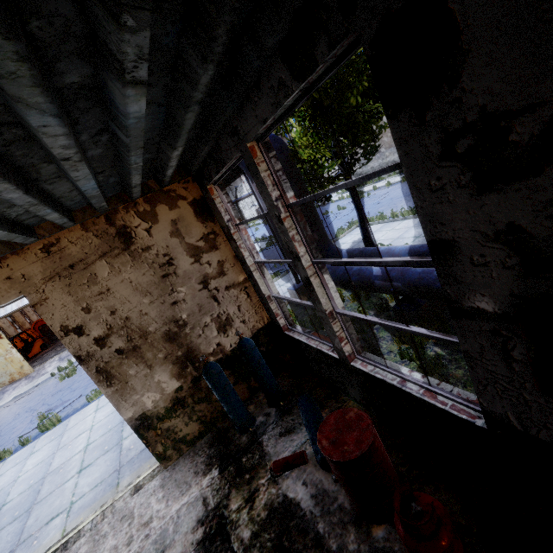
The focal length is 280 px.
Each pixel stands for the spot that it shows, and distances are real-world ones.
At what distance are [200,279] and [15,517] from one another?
6858 mm

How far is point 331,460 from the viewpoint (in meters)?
2.82

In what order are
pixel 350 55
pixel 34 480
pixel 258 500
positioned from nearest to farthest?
pixel 350 55 → pixel 258 500 → pixel 34 480

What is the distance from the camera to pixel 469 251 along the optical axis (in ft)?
5.58

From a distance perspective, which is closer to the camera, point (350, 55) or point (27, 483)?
point (350, 55)

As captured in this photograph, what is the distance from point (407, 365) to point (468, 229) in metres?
3.97

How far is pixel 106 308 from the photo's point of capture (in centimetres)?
463

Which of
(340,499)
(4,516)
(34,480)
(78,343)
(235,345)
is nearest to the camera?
(340,499)

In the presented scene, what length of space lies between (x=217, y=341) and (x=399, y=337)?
358 cm

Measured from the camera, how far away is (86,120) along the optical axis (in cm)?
209

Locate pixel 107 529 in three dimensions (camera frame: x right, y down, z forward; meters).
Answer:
(-2.79, 4.17, 4.56)

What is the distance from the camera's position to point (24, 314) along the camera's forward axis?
4253 cm

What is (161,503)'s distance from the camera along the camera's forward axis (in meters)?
4.54

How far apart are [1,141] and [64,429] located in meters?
10.6

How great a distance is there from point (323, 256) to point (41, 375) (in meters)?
20.2

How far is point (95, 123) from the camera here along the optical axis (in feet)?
7.16

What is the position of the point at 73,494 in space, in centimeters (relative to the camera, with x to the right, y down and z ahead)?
(-432, 465, 589)

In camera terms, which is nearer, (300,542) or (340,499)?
(300,542)

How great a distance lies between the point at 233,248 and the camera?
215 inches

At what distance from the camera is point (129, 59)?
1.43m

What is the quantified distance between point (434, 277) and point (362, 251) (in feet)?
9.33

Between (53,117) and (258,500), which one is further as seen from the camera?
(258,500)

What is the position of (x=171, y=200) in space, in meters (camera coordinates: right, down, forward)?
(-1.90, -1.38, 5.00)
